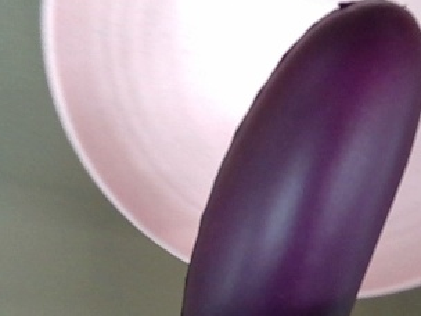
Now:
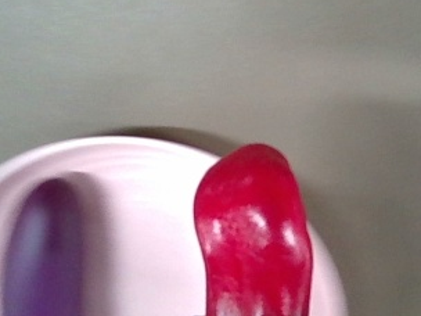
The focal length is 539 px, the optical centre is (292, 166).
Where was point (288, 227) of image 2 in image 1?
moved
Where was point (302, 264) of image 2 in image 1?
moved
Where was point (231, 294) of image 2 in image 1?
moved
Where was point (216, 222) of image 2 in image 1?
moved
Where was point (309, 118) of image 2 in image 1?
out of view
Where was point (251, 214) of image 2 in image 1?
moved
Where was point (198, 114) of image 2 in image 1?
out of view
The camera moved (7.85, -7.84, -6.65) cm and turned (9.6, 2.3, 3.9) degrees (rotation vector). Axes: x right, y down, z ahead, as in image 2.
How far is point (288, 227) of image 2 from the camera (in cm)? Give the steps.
In image 1: it moved, so can't triangulate
Depth ≈ 12.7 cm
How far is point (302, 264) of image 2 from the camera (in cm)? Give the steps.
In image 1: it moved, so can't triangulate
Depth ≈ 12.8 cm
